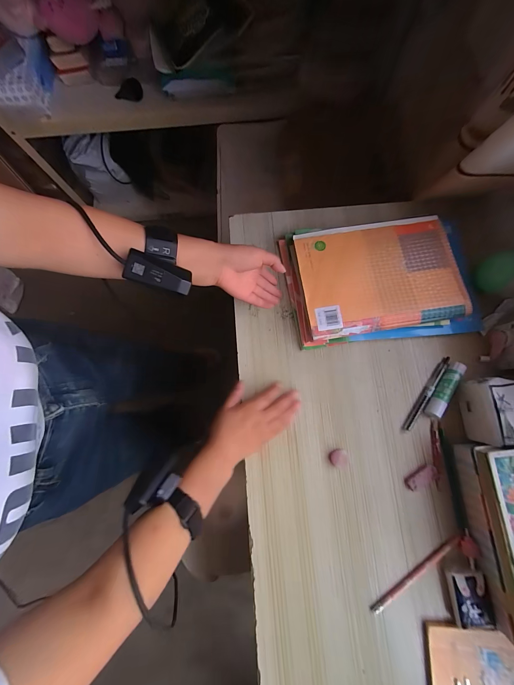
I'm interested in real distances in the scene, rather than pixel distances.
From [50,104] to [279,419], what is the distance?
1312 millimetres

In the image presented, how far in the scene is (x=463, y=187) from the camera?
446mm

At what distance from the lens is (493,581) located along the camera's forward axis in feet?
1.198

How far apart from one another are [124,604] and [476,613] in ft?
1.486

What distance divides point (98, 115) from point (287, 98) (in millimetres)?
674

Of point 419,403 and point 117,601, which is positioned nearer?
point 117,601

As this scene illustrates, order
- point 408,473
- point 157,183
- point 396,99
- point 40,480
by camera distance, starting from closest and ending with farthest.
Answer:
point 40,480 < point 408,473 < point 396,99 < point 157,183

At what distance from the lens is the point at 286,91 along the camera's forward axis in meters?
0.916

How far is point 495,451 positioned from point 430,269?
28.4 centimetres

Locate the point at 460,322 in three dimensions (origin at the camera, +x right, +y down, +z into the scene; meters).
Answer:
(0.344, -0.034, 0.449)

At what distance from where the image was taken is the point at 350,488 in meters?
0.436

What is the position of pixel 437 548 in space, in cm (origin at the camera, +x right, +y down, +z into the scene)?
(26.4, 30.1, 38.9)

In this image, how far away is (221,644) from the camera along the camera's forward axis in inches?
37.14

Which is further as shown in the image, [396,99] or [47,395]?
[396,99]

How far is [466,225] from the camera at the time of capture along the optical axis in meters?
0.527

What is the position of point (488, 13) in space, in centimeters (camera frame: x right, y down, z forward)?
(44.6, -63.6, 51.4)

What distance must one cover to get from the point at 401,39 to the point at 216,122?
0.603 m

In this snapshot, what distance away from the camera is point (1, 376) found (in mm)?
199

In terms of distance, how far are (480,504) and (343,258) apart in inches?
16.30

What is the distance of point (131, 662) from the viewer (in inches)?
39.01

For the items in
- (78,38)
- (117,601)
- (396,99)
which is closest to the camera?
(117,601)

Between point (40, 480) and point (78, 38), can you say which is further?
point (78, 38)

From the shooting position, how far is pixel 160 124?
0.967 metres
